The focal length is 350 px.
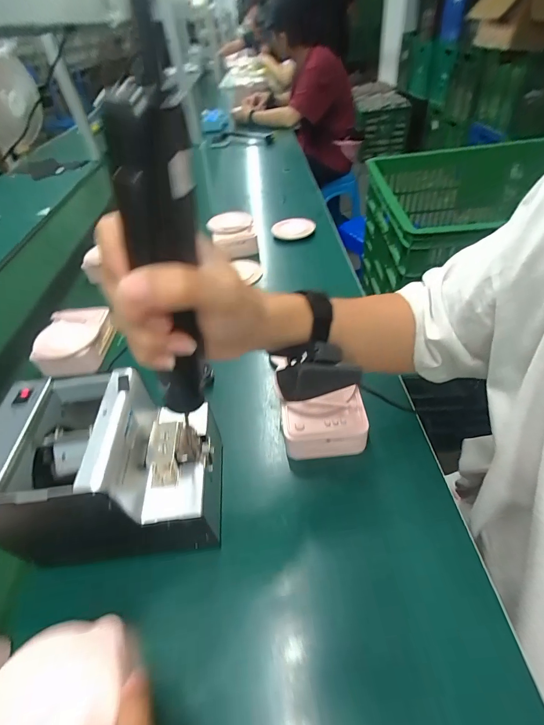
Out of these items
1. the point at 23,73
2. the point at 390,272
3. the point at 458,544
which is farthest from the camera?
the point at 23,73

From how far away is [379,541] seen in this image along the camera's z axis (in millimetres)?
402

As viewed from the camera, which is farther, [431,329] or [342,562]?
[342,562]

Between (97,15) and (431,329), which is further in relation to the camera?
(97,15)

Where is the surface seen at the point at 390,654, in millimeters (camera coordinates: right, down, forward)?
(112, 276, 322)

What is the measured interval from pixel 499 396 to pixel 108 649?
0.389 meters

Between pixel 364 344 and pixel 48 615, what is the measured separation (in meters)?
0.402

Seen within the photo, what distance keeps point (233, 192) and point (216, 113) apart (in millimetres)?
380

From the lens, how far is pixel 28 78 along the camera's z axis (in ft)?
4.747

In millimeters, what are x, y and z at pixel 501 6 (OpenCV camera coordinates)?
(1060, -1645, 1618)

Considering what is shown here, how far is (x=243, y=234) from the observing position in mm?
741

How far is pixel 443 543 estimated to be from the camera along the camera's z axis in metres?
0.387

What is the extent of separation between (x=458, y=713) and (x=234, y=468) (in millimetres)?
307

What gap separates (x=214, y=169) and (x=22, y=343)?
3.520 feet

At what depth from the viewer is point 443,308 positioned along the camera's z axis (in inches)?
13.21

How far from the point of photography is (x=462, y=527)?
0.389m

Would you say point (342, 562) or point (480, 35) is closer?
point (342, 562)

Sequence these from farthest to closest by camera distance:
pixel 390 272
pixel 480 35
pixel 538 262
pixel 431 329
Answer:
pixel 480 35 → pixel 390 272 → pixel 431 329 → pixel 538 262

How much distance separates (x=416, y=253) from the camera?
66.4 cm

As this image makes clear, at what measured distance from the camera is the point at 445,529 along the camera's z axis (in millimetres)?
393

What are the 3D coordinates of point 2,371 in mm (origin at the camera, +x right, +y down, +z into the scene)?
(-435, 14, 562)

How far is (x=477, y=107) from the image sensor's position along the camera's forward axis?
6.294ft

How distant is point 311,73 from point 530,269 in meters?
1.540
